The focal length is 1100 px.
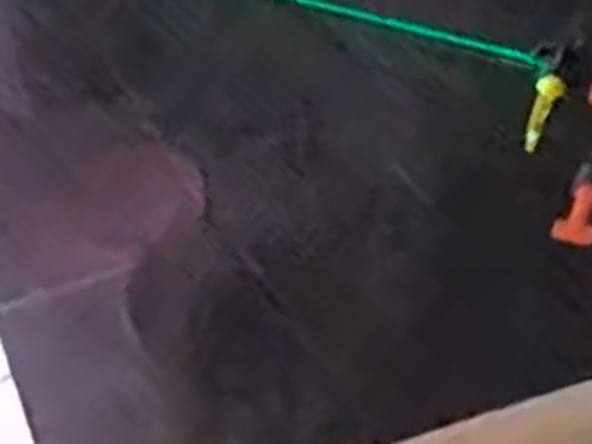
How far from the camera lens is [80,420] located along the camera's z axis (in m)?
1.369

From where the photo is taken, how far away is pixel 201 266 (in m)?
0.962

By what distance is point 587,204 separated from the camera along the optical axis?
28.23 inches

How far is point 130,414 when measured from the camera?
4.534 ft

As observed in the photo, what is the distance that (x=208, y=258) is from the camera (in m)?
0.945

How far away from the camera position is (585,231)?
719 mm
